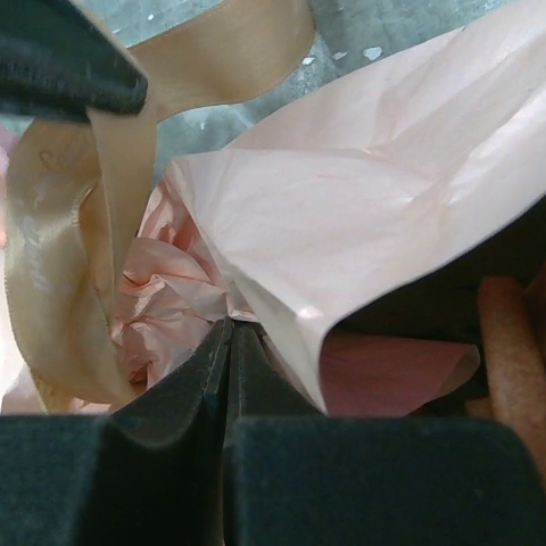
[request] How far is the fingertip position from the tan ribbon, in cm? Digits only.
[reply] 7.8
